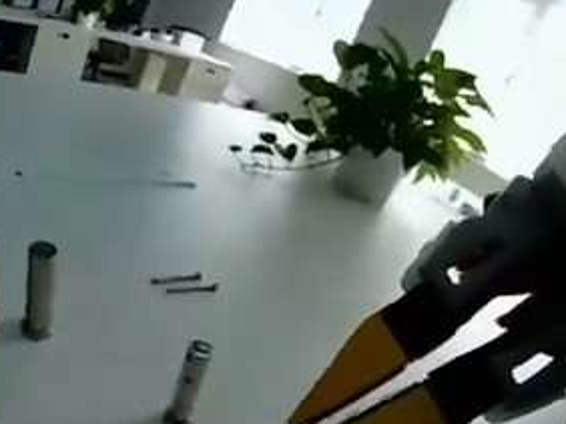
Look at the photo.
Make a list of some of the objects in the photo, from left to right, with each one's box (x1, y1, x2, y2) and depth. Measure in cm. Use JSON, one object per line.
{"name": "silver metal cylinder", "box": [22, 241, 58, 342], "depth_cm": 24.1}
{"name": "white cabinet", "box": [28, 20, 94, 80], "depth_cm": 224.1}
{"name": "gray chair", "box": [84, 40, 134, 86], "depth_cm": 363.1}
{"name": "white cabinet", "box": [159, 60, 231, 102], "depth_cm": 303.3}
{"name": "green potted plant", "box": [233, 30, 490, 205], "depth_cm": 79.0}

